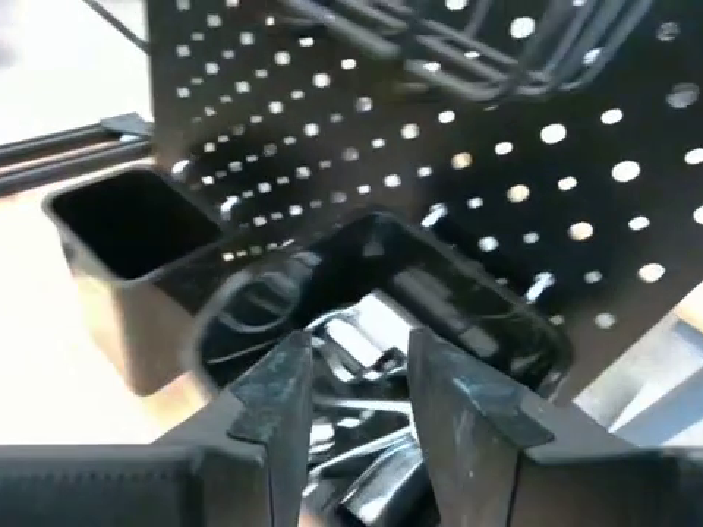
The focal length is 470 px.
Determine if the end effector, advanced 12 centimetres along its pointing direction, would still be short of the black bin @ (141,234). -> Yes
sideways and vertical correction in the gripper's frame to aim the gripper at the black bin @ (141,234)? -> 13.6 centimetres left; 4.3 centimetres down.
